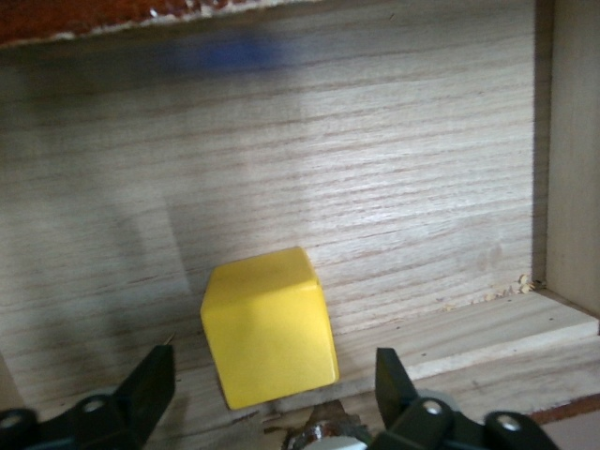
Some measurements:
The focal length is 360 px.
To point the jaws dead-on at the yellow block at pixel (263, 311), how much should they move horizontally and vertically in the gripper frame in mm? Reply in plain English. 4 millimeters to the left and 29 millimeters up, then it's aligned.
